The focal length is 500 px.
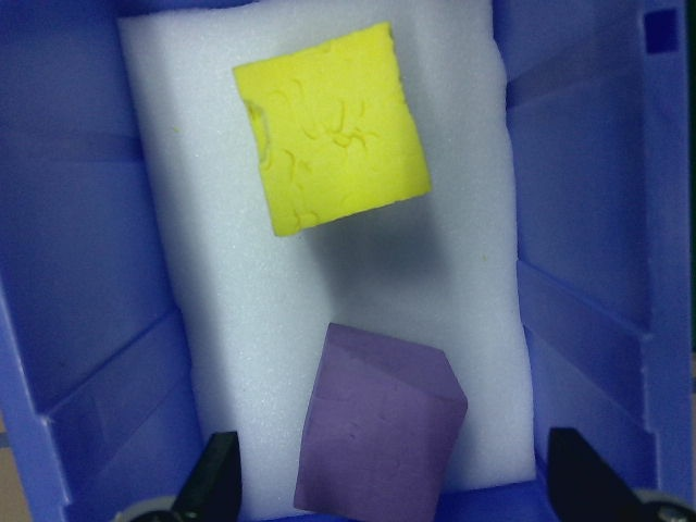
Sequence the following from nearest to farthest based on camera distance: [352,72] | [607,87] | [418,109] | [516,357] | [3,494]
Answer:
[607,87], [352,72], [418,109], [516,357], [3,494]

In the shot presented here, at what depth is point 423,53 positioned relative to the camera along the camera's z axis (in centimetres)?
22.5

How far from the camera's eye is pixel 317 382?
7.95 inches

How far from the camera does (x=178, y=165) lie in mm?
234

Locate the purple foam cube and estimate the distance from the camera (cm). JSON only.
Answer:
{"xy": [375, 432], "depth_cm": 19.8}

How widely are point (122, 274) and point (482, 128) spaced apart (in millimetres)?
170

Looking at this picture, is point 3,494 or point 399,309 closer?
point 399,309

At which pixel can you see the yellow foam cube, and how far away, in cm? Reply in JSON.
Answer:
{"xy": [333, 129], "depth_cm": 17.3}

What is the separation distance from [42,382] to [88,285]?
0.134 ft

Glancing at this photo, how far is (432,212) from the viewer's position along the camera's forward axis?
239mm

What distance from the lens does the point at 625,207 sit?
0.15m

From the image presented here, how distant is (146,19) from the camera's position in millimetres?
224

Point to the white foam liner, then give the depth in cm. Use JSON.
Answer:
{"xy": [218, 272], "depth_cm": 24.4}

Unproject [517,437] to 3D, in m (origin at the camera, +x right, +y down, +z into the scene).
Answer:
(0.085, 0.091, 0.260)

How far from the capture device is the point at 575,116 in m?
0.17

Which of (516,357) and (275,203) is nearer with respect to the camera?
(275,203)

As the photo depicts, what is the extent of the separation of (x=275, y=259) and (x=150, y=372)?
0.244ft

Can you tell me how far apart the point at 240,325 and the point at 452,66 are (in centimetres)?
15.7

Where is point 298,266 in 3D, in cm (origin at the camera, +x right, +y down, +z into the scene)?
(-2.6, 0.3, 24.4)

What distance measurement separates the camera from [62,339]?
16.5 cm
